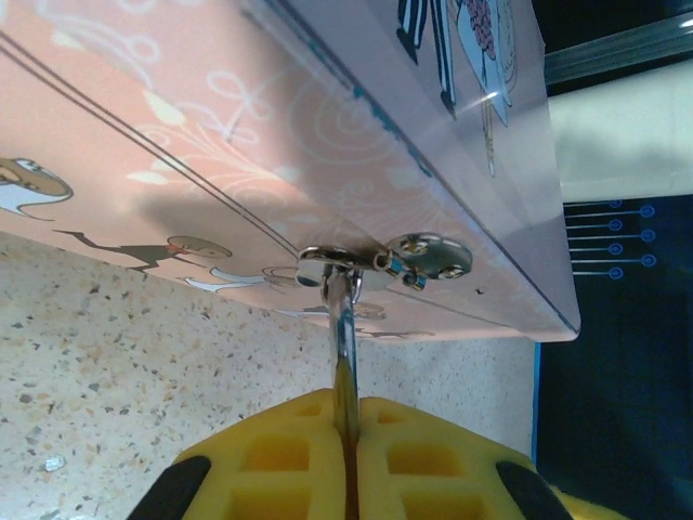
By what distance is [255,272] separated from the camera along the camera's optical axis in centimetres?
10.3

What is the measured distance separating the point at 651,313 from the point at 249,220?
2.145ft

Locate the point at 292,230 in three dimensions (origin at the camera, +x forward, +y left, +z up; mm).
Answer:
(73, 9, 5)

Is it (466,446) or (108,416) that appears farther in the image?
(108,416)

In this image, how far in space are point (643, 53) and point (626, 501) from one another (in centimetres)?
62.7

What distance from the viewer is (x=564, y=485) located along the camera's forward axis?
1.851ft

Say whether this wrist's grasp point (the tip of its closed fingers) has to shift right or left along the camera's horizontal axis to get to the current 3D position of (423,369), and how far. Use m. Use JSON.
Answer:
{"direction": "right", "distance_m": 0.053}

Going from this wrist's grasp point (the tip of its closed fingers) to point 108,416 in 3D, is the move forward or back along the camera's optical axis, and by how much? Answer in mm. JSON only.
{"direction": "forward", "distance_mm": 31}

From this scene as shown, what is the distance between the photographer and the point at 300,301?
5.24 inches

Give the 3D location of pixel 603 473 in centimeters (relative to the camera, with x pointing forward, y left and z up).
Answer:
(54.3, -33.5, -27.9)

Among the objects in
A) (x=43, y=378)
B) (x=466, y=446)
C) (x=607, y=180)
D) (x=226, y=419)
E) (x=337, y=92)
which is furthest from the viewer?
(x=607, y=180)

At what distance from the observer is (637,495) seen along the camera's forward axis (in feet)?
1.70

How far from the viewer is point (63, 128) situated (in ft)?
0.17

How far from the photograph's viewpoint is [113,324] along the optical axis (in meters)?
0.13

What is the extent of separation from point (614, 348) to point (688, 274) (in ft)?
0.44

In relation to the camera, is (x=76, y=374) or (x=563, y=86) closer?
(x=76, y=374)

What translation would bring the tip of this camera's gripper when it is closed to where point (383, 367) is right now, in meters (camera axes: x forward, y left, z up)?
(0.156, -0.021, -0.030)

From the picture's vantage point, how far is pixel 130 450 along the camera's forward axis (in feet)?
0.42

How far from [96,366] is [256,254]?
0.07 m

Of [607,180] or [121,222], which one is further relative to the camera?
[607,180]

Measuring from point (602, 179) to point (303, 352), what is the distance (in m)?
0.40

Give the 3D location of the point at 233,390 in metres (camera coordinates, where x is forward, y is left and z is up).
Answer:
(0.161, 0.043, -0.050)

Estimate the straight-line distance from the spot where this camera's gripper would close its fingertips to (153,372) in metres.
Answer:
0.08

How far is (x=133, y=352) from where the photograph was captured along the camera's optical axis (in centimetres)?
13.0

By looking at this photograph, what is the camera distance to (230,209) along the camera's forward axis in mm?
69

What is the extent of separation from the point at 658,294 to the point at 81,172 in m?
0.68

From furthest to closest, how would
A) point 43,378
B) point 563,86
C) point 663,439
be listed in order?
point 563,86 > point 663,439 > point 43,378
